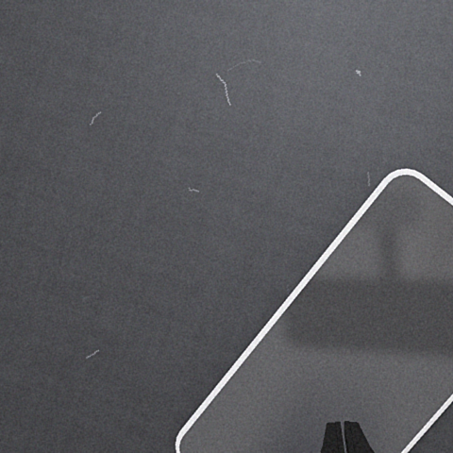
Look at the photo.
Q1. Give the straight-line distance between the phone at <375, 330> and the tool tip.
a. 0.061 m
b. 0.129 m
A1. a. 0.061 m

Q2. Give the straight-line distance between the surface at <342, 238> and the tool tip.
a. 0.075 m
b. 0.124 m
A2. a. 0.075 m

